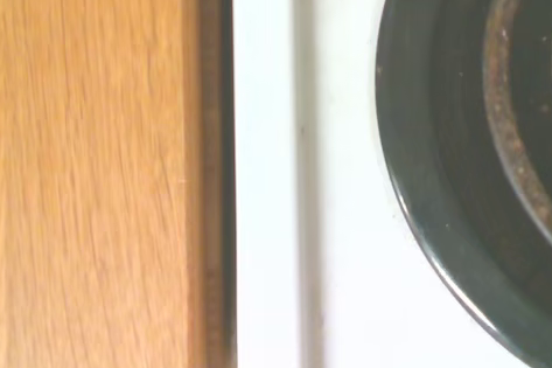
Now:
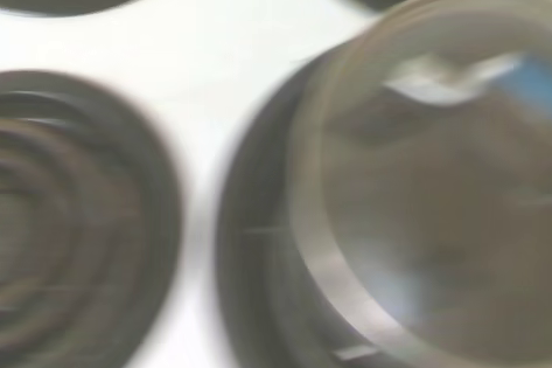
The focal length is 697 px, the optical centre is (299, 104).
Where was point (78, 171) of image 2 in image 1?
out of view
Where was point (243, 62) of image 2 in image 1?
out of view
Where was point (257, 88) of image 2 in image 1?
out of view
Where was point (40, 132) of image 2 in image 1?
out of view
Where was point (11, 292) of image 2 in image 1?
out of view
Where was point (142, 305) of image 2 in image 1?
out of view
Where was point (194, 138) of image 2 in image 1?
out of view
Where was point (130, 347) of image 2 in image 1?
out of view
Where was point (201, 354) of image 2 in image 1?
out of view
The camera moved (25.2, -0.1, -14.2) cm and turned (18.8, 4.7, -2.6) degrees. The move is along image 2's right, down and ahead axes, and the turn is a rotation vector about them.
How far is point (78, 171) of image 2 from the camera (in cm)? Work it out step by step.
Match in image 1: out of view, so can't triangulate
Estimated depth ≈ 36.0 cm
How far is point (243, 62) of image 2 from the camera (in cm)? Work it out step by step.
Match in image 1: out of view, so can't triangulate
Estimated depth ≈ 40.2 cm
